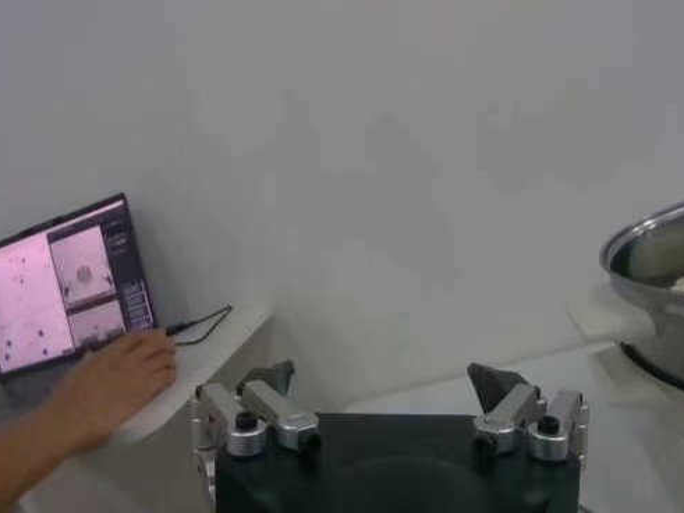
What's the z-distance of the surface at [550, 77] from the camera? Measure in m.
0.608 meters
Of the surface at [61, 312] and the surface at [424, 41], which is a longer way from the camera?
the surface at [61, 312]
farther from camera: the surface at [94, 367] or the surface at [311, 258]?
the surface at [311, 258]
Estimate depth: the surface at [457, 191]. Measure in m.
0.671 meters
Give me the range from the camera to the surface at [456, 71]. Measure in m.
0.637 meters
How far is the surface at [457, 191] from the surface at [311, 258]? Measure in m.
0.253 meters
